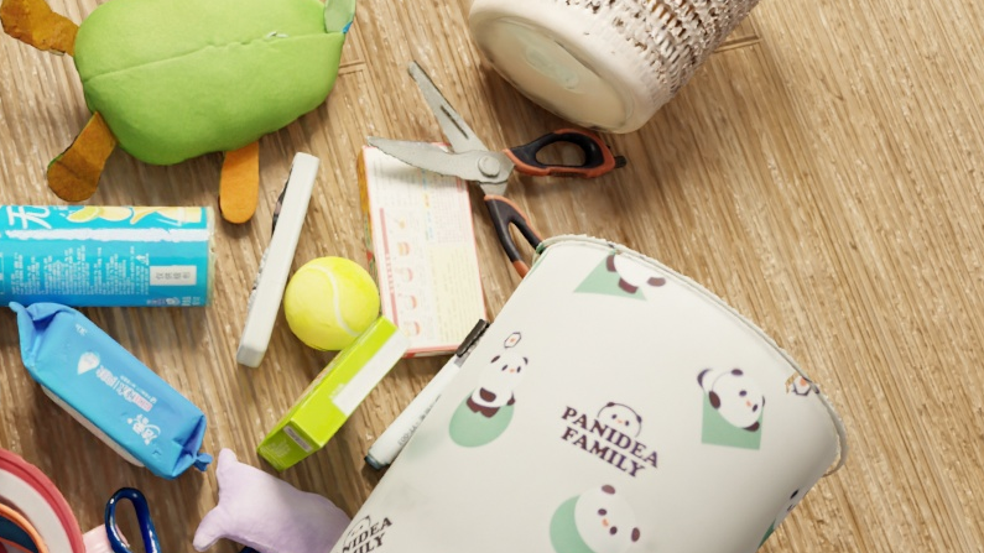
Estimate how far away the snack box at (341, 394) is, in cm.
71.6
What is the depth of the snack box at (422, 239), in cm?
82.2
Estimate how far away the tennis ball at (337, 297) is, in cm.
78.1
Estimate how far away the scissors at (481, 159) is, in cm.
83.2
